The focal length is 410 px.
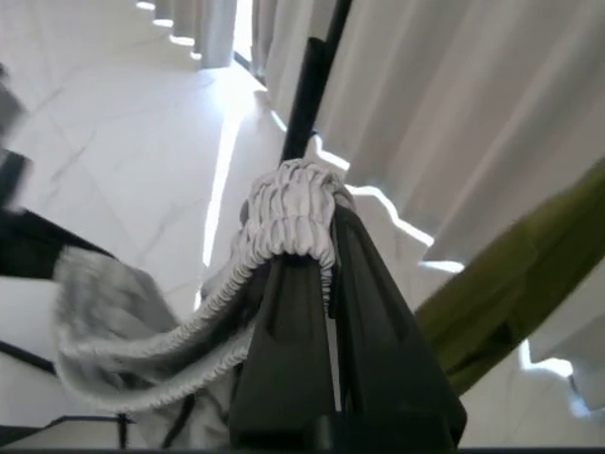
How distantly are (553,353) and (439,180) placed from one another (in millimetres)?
592

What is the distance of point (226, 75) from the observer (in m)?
1.885

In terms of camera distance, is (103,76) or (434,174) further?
(103,76)

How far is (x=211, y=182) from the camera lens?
1.412 metres

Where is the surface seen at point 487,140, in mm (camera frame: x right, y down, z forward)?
(514, -241, 1156)

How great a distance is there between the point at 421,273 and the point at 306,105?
2.812 ft

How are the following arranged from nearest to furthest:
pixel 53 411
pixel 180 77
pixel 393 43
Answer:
pixel 53 411
pixel 393 43
pixel 180 77

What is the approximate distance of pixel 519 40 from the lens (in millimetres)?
1003

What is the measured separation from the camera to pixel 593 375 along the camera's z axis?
112.2cm

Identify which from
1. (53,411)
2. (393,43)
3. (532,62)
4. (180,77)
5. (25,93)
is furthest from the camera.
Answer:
(180,77)

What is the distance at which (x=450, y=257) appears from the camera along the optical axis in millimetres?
1367

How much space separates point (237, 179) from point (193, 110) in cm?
43.5

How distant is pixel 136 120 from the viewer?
1543 millimetres

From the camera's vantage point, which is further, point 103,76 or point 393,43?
point 103,76

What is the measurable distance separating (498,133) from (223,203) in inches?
33.32

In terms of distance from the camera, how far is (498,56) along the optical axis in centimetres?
105.1

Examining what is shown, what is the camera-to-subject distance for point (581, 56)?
3.011 ft

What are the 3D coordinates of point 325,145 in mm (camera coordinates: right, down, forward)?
(92, -328, 1651)

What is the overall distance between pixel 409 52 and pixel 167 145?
0.887m

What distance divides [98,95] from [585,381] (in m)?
1.911

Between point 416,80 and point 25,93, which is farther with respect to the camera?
point 25,93

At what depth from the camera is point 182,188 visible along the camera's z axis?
136.5 centimetres

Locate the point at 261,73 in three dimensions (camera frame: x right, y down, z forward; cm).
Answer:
(-18.4, -68.2, 180.7)
